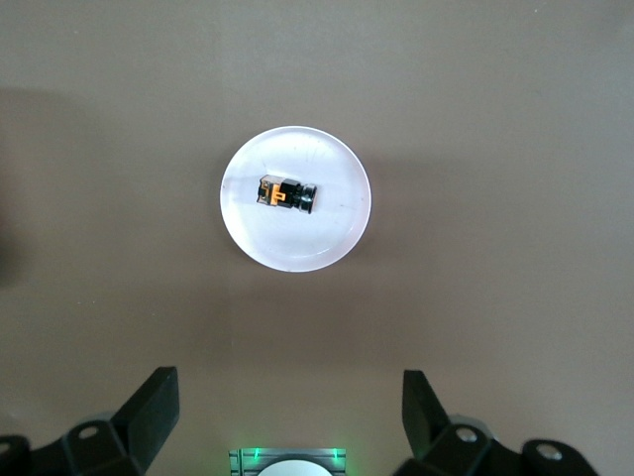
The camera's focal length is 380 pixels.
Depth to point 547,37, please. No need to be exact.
43 cm
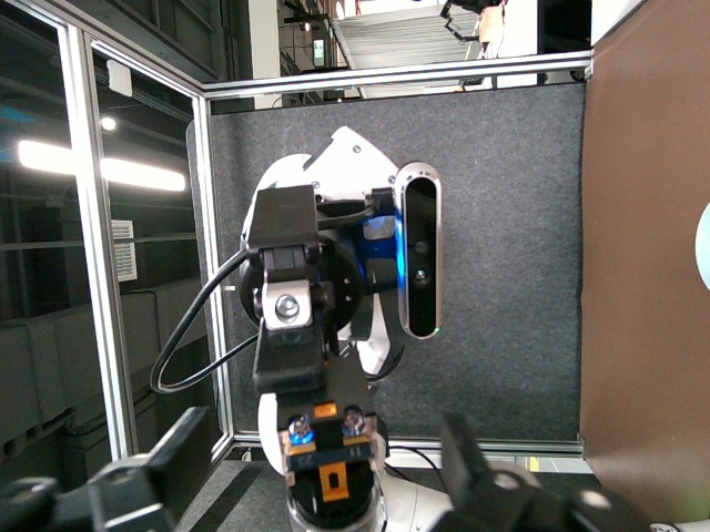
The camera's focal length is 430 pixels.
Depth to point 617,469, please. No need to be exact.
110 cm
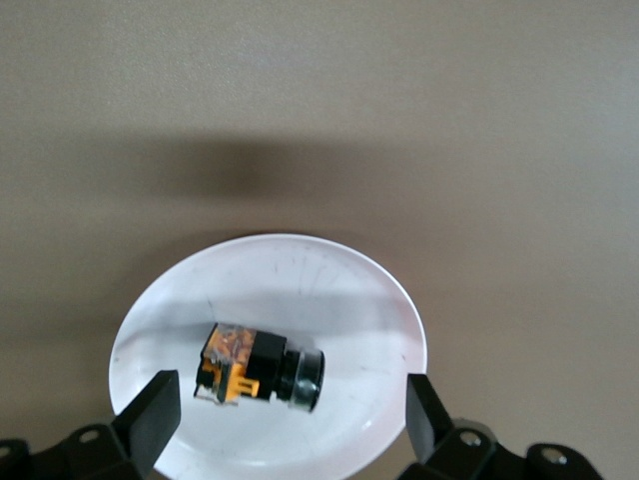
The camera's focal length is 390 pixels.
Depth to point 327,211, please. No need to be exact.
22 cm
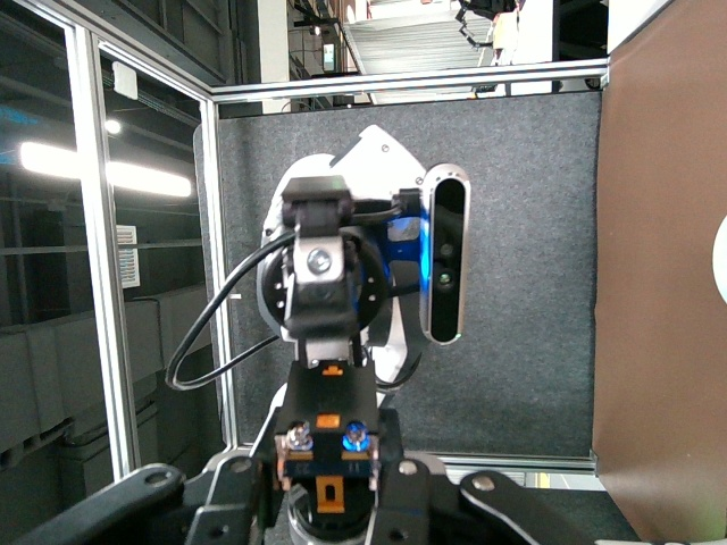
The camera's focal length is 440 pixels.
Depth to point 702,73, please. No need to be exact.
80 cm
